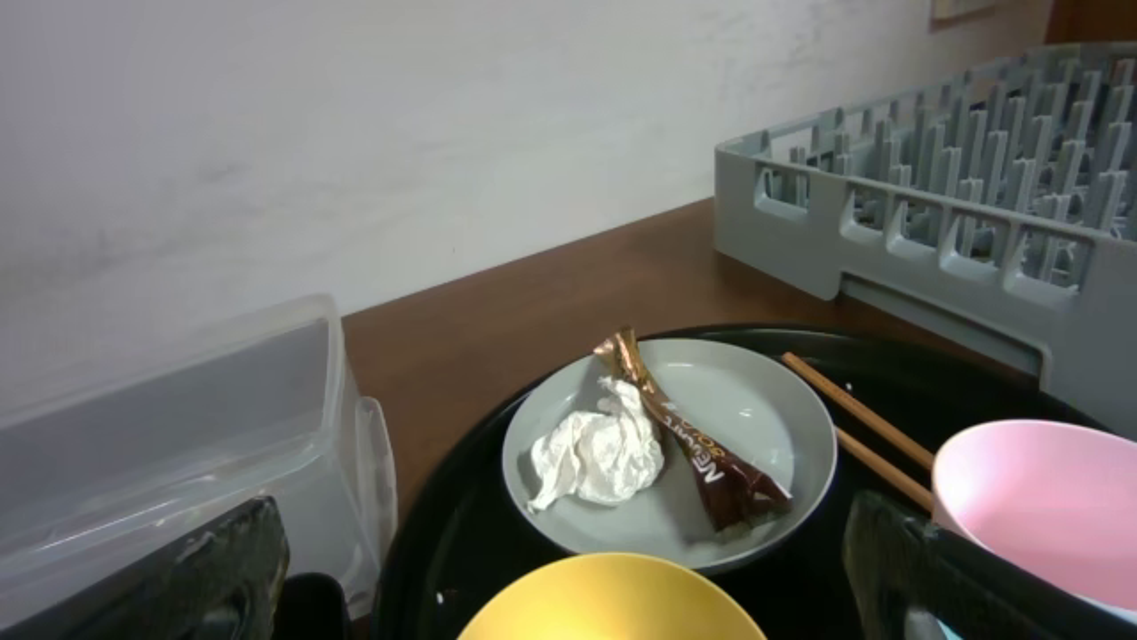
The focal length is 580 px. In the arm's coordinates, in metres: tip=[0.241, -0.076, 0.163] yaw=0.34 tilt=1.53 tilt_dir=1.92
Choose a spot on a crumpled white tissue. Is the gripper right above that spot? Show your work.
Crumpled white tissue: pixel (596, 452)
Where the gripper would land: below the image
Gap right in the image ≈ -0.010 m
Gap up in the image ≈ 0.181 m
Image right, in the arm's axes = (cos(yaw), sin(yaw)) = (cos(0.34), sin(0.34)) = (0.943, 0.333)
Image up, in the arm's axes = (-sin(yaw), cos(yaw)) = (-0.333, 0.943)
Move = gap right · image right + gap up · image up = -0.010 · (0.943, 0.333) + 0.181 · (-0.333, 0.943) = (-0.070, 0.167) m
Target = tip + move = (0.241, -0.076) + (-0.070, 0.167) = (0.171, 0.091) m
Distance to move = √((-0.070)² + 0.167²) = 0.181 m
Lined up (within 0.02 m)? 0.181 ≥ 0.02, so no
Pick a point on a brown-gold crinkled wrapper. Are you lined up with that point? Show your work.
Brown-gold crinkled wrapper: pixel (709, 466)
Where the gripper would land: below the image
Gap right in the image ≈ 0.048 m
Gap up in the image ≈ 0.153 m
Image right, in the arm's axes = (cos(yaw), sin(yaw)) = (cos(0.34), sin(0.34)) = (0.943, 0.333)
Image up, in the arm's axes = (-sin(yaw), cos(yaw)) = (-0.333, 0.943)
Move = gap right · image right + gap up · image up = 0.048 · (0.943, 0.333) + 0.153 · (-0.333, 0.943) = (-0.006, 0.160) m
Target = tip + move = (0.241, -0.076) + (-0.006, 0.160) = (0.235, 0.084) m
Distance to move = √((-0.006)² + 0.160²) = 0.160 m
Lined up (within 0.02 m)? 0.160 ≥ 0.02, so no
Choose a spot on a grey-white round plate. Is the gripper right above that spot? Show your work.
Grey-white round plate: pixel (782, 413)
Where the gripper would land: below the image
Gap right in the image ≈ 0.103 m
Gap up in the image ≈ 0.214 m
Image right, in the arm's axes = (cos(yaw), sin(yaw)) = (cos(0.34), sin(0.34)) = (0.943, 0.333)
Image up, in the arm's axes = (-sin(yaw), cos(yaw)) = (-0.333, 0.943)
Move = gap right · image right + gap up · image up = 0.103 · (0.943, 0.333) + 0.214 · (-0.333, 0.943) = (0.026, 0.236) m
Target = tip + move = (0.241, -0.076) + (0.026, 0.236) = (0.267, 0.160) m
Distance to move = √(0.026² + 0.236²) = 0.237 m
Lined up (within 0.02 m)? 0.237 ≥ 0.02, so no
